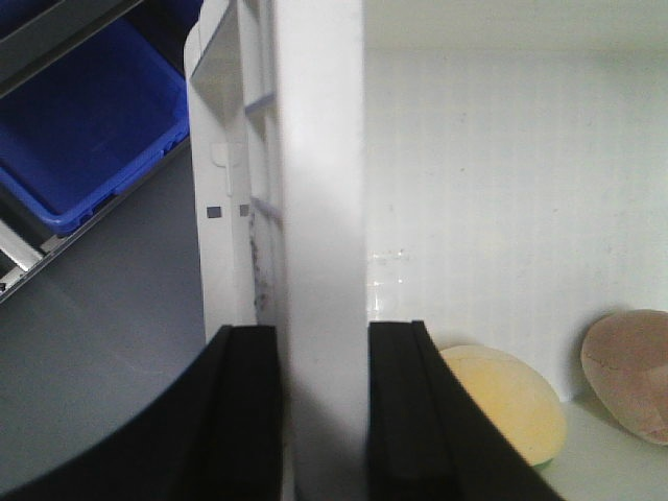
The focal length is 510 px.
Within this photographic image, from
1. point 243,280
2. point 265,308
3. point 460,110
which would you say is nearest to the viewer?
point 265,308

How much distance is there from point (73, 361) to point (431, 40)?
0.954 m

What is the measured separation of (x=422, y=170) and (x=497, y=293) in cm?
10.3

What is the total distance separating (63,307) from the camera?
1.015 metres

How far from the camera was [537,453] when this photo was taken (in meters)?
0.284

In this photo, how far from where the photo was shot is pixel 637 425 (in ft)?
0.994

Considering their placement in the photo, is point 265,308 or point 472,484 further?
point 265,308

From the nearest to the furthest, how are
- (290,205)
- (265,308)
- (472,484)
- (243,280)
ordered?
(472,484), (290,205), (265,308), (243,280)

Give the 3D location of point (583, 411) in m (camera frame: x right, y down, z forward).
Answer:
(0.178, 0.124, 0.347)

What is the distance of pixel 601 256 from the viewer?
0.381 metres

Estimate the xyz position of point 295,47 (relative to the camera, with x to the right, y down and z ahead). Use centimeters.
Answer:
(-0.4, -2.9, 8.3)

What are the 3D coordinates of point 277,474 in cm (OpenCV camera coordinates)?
(-0.6, 3.4, 7.1)

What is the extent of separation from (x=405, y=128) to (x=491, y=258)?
0.357 feet

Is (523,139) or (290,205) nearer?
(290,205)

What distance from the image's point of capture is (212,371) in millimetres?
89

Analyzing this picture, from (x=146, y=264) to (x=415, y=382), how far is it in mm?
1044

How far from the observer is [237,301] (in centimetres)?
23.3

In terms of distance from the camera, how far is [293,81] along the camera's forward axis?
84 mm

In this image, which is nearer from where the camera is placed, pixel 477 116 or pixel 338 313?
pixel 338 313

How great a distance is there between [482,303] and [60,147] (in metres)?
0.863

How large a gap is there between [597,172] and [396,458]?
1.218 ft

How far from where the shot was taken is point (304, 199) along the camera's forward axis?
0.277ft

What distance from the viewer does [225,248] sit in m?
0.228
